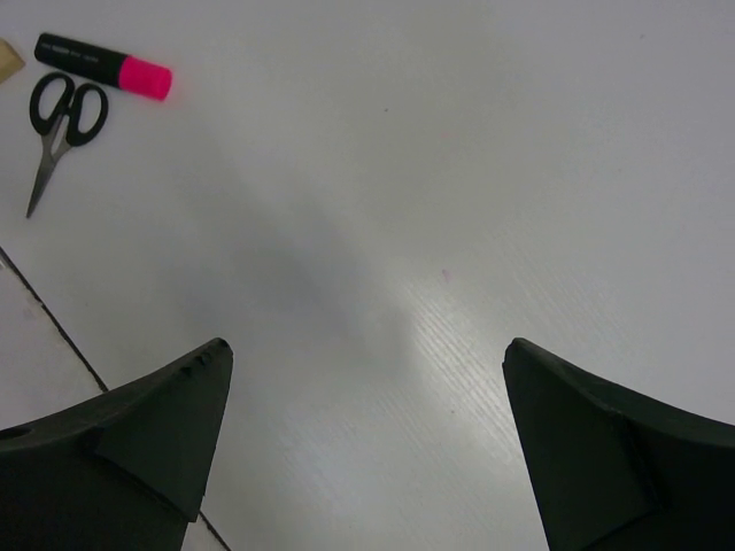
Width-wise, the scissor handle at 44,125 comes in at 3.1 cm.
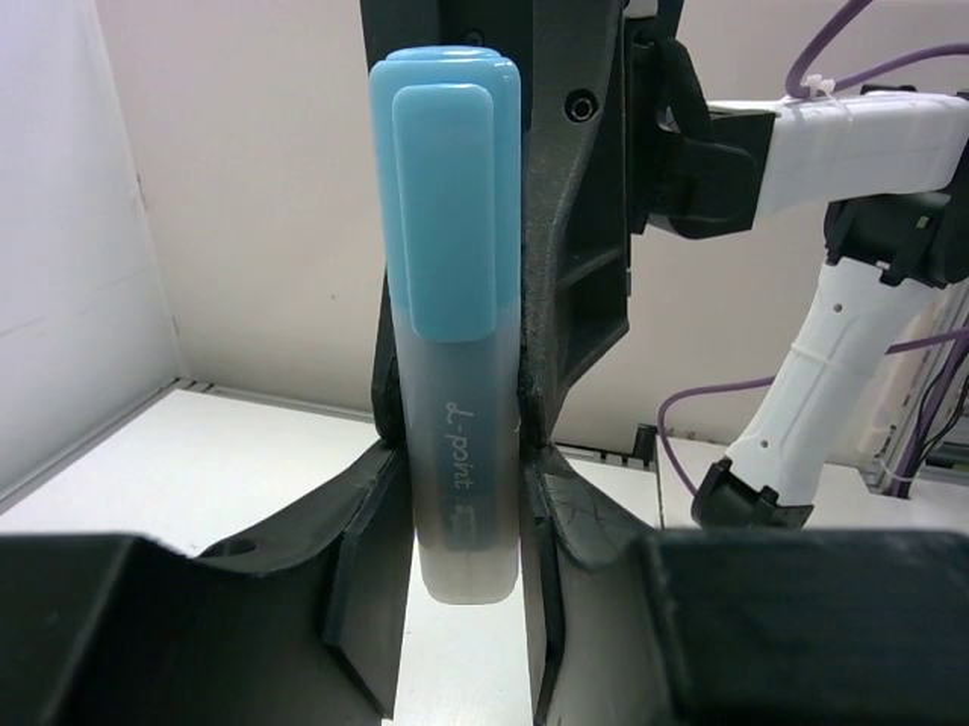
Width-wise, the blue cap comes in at 2.2 cm.
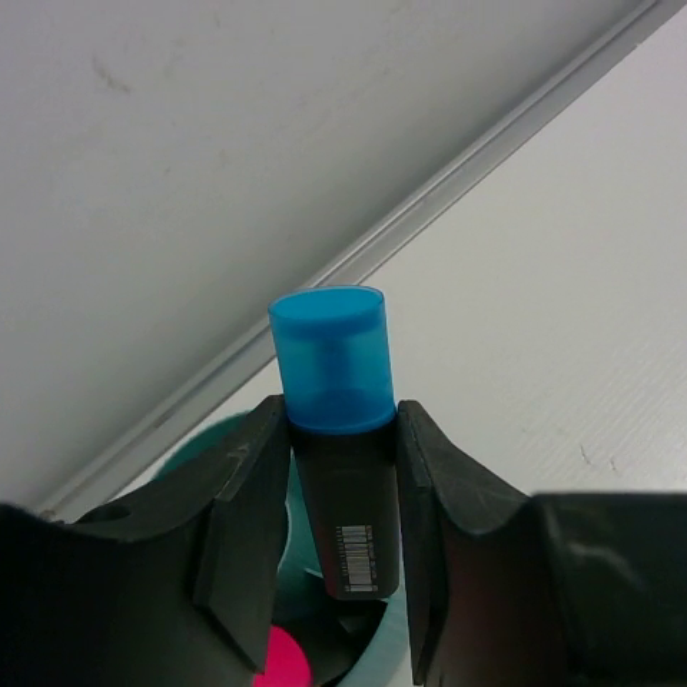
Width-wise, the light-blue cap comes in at 2.5 cm.
